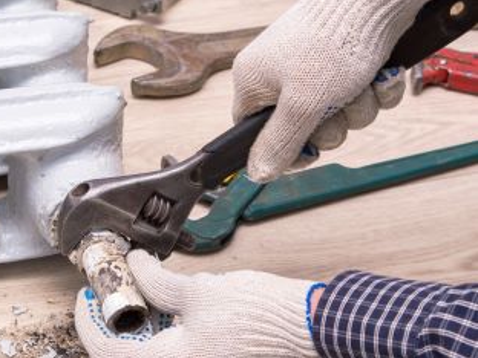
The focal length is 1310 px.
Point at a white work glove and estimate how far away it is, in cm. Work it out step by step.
Pixel: (207, 337)
Opposite edges: (81, 337), (308, 337)
Apparent size = 308 - 81 = 227 px
Actual size ≈ 15.0 cm
Distance from the camera = focal length * actual size / apparent size = 1310 * 15.0 / 227 = 86.6 cm
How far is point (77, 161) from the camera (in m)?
0.978
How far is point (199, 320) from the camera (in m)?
0.867
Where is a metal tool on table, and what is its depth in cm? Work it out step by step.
Pixel: (173, 57)
Opposite edges: (95, 60), (264, 28)
Apparent size = sqrt((264 - 95)^2 + (60 - 28)^2) = 172 px
Actual size ≈ 16.6 cm
Distance from the camera = focal length * actual size / apparent size = 1310 * 16.6 / 172 = 126.4 cm
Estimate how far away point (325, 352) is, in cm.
84.0
